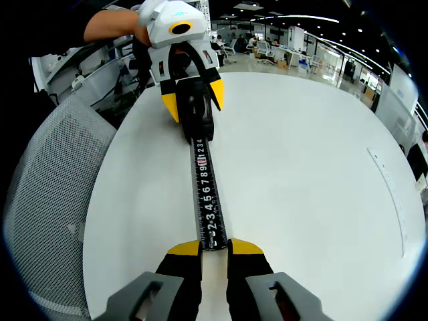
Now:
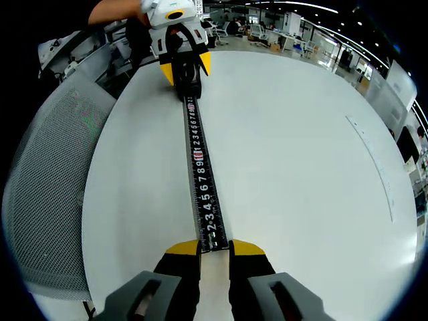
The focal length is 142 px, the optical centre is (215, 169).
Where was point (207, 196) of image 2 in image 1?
moved
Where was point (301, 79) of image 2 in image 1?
[320, 105]
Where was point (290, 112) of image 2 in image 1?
[316, 154]
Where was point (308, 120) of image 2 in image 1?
[334, 162]
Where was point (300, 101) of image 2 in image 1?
[324, 137]
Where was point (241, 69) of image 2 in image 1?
[256, 97]
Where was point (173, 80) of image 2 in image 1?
[178, 117]
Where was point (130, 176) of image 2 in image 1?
[131, 239]
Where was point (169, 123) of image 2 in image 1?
[175, 174]
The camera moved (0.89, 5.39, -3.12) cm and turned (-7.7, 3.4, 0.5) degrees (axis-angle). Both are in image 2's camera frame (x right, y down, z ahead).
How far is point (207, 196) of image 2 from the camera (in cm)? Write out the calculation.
Same point in image 1: it moved, so can't triangulate
Depth by eye: about 13.8 cm
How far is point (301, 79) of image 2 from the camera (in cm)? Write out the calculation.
Same point in image 1: (320, 105)
Lens distortion: too large to triangulate
Depth by eye: about 27.8 cm
